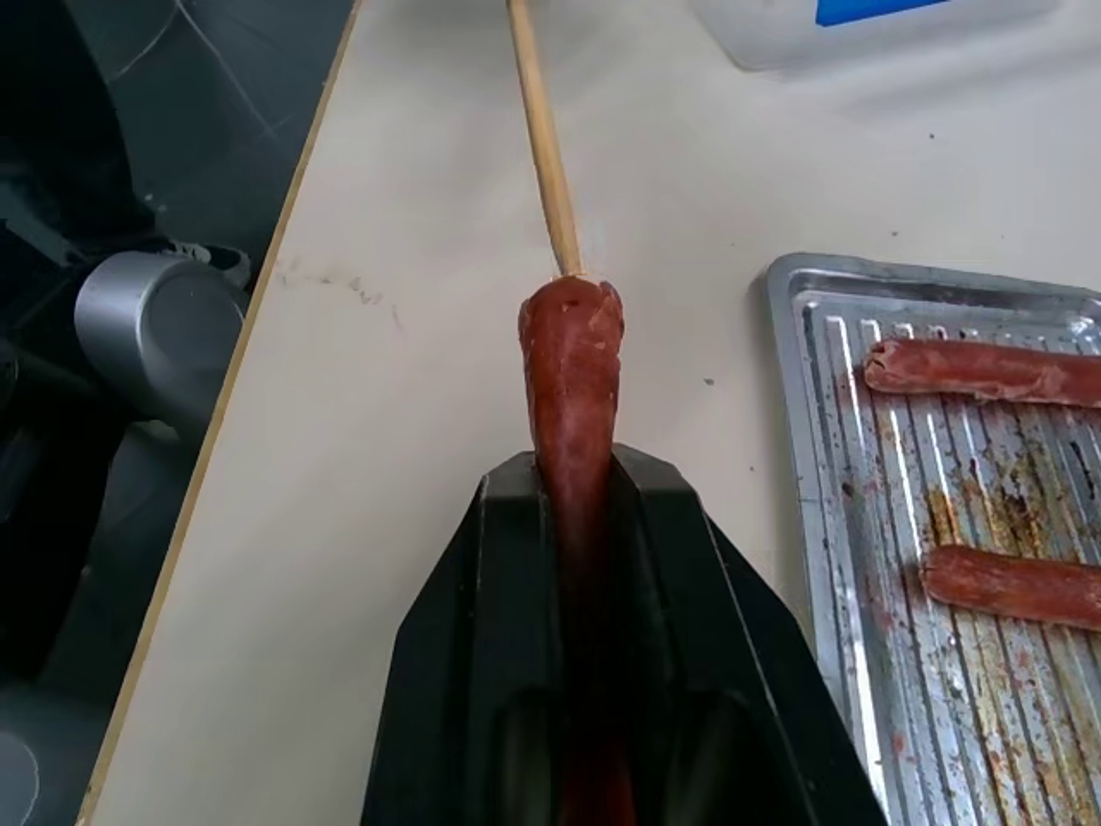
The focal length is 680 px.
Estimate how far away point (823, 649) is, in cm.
18.1
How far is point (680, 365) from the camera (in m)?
0.229
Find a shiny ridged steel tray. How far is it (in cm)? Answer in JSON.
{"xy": [969, 709], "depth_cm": 18.3}
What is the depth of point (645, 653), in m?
0.064
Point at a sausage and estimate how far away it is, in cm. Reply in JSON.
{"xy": [991, 584], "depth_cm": 18.7}
